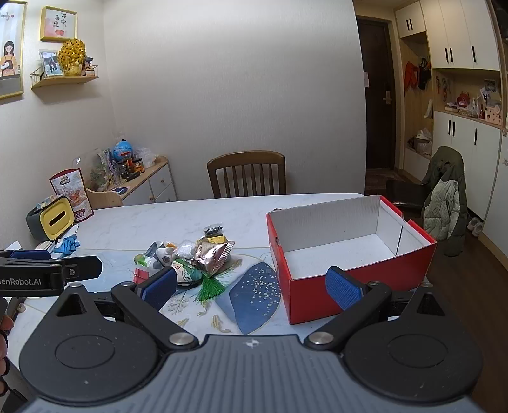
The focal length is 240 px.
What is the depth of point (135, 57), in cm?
115.3
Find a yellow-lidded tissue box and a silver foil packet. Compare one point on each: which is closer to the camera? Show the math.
Yellow-lidded tissue box: pixel (56, 219), depth: about 70.3 cm
Silver foil packet: pixel (213, 253), depth: about 49.7 cm
Comparison: 49.7 < 70.3
Closer to the camera: silver foil packet
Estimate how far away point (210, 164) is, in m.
1.324
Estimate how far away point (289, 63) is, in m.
1.158
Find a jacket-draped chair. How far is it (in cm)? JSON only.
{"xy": [444, 197], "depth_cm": 103.1}
